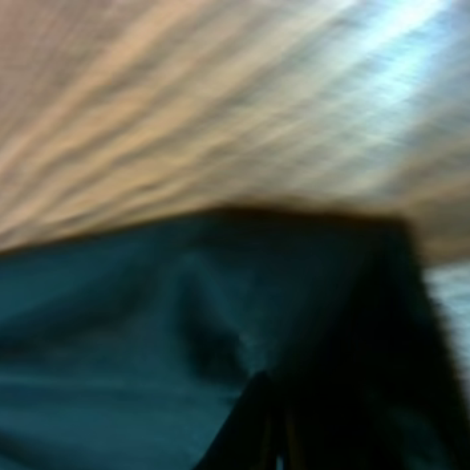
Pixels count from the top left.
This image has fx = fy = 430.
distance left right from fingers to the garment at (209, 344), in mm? Just about 22 mm to the left.
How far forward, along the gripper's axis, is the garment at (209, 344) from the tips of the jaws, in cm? I'd say 3.9 cm.
